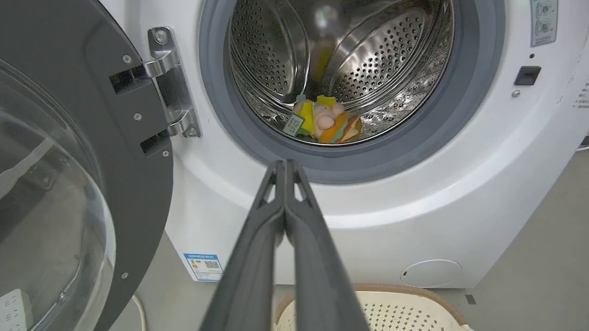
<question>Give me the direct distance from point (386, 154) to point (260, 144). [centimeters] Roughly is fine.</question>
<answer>around 19 centimeters</answer>
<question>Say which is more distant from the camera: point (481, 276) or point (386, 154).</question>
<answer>point (481, 276)</answer>
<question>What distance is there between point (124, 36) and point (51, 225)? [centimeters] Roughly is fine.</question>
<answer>around 19 centimeters</answer>
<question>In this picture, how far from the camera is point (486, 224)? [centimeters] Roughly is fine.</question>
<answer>around 42 centimeters</answer>
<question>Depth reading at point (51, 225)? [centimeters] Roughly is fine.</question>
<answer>around 24 centimeters</answer>
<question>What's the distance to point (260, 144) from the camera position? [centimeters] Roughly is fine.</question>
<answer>around 37 centimeters</answer>
